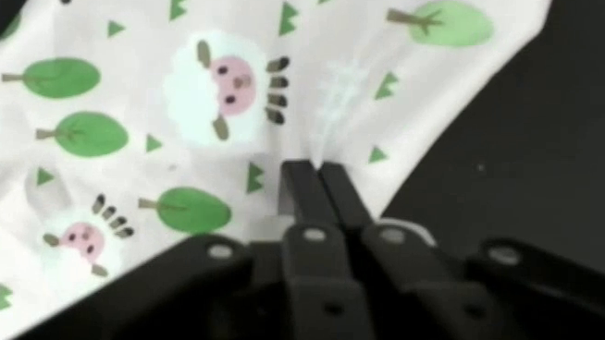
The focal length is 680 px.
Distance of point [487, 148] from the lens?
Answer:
19.0 cm
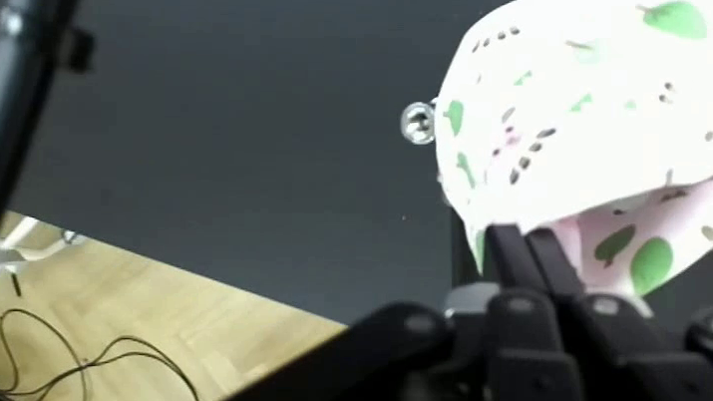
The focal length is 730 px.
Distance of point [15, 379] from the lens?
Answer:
236.3 cm
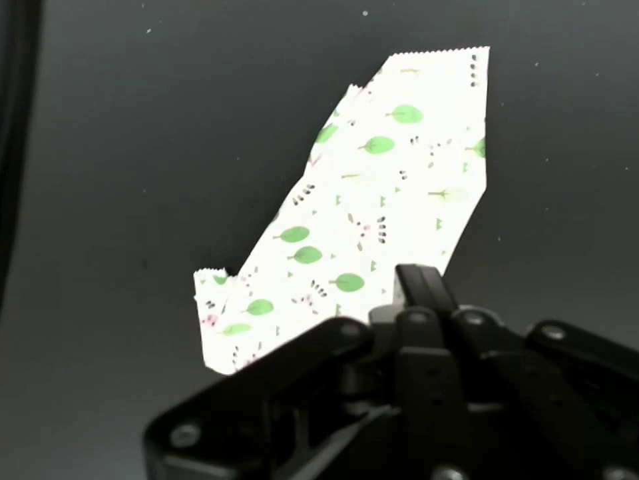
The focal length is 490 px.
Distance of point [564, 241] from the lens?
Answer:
31.5 cm
